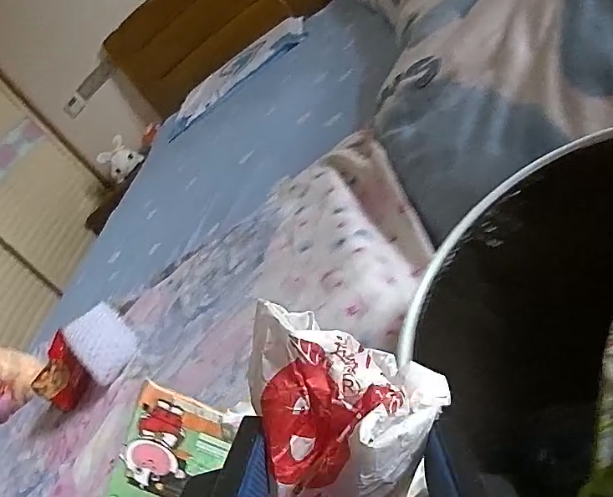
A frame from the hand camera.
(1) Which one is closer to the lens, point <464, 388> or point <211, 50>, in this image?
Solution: point <464, 388>
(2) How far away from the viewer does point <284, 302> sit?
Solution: 0.34 m
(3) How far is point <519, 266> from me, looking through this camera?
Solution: 0.24 m
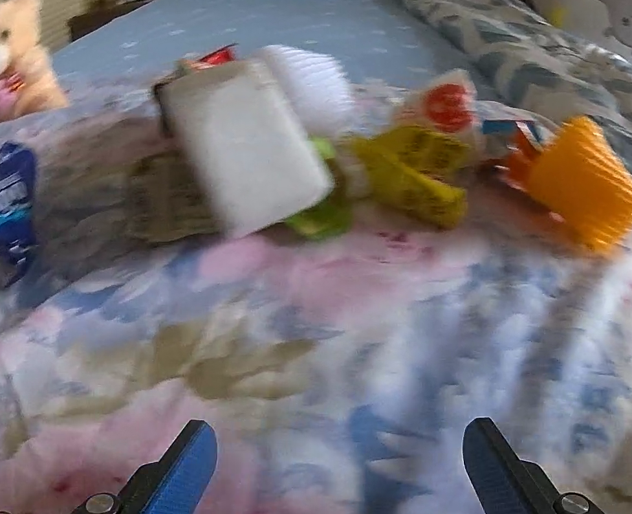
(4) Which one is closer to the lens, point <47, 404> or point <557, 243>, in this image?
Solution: point <47, 404>
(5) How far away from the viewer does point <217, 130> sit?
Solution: 0.16 m
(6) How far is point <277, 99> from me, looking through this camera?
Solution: 0.18 m
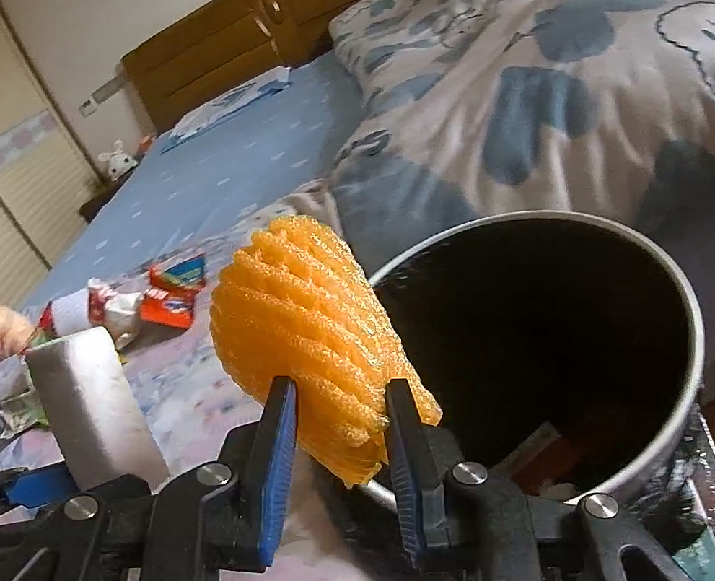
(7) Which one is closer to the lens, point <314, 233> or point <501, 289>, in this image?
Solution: point <314, 233>
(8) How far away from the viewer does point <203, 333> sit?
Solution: 0.37 m
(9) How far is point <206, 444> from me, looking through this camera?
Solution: 0.26 m
